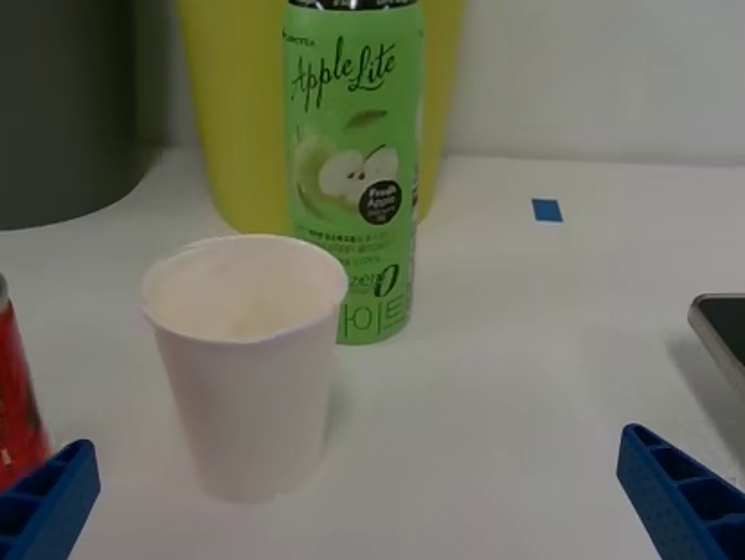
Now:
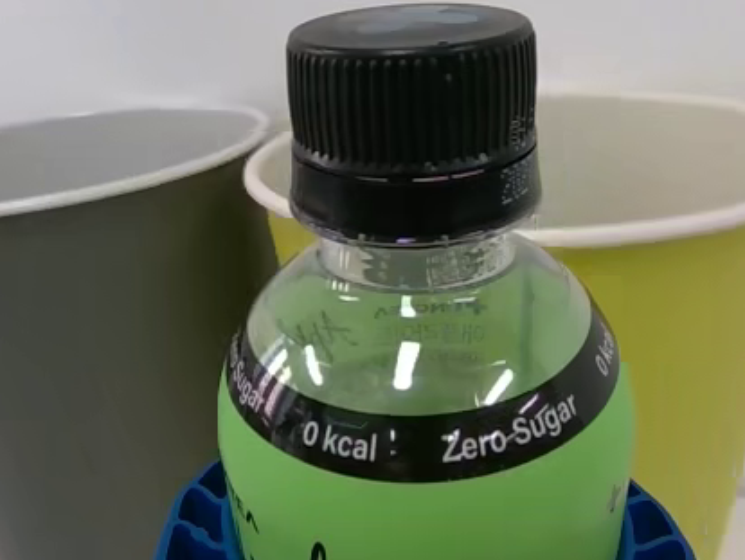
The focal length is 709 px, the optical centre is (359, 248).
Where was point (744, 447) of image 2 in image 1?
[455, 39]
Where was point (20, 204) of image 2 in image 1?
out of view
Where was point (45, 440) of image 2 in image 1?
out of view
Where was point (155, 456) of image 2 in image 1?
[63, 77]
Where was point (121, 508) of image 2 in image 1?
[37, 118]
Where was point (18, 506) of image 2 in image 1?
out of view
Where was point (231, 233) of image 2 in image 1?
out of view
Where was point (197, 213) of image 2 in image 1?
out of view
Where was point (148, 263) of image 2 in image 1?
out of view
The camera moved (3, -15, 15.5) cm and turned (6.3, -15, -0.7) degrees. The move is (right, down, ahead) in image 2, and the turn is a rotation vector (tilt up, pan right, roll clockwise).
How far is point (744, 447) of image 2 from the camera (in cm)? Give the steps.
In image 1: (455, 39)
Lens distortion: small
Corrected for the turn = (455, 39) rotated by (-6.3, 15, 0.7) degrees = (653, 112)
Shift in y = 112 − 447 = -335 px
Pixels from centre = 112 − 248 = -136 px
Depth = (focal length × move down − pixels from centre × move ahead) ÷ shift = (709 × (-15) − (-136) × 15.5) ÷ (-335) = (-10635 − (-2108)) ÷ (-335) = -8527 ÷ (-335) = 25.5 cm
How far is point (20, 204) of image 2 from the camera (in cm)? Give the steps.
In image 1: out of view, so can't triangulate
Depth by eye ≈ 24.6 cm
